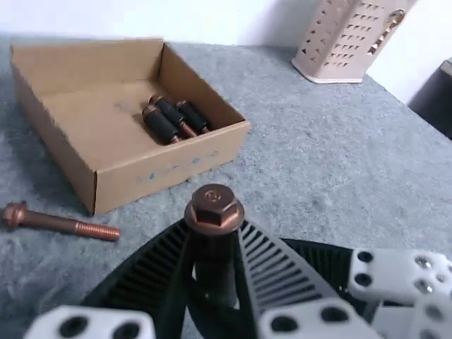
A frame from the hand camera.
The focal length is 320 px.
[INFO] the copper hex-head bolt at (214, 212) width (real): 2.0 cm
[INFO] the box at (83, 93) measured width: 15.8 cm
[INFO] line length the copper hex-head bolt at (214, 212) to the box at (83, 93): 25.1 cm
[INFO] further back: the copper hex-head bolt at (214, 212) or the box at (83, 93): the box
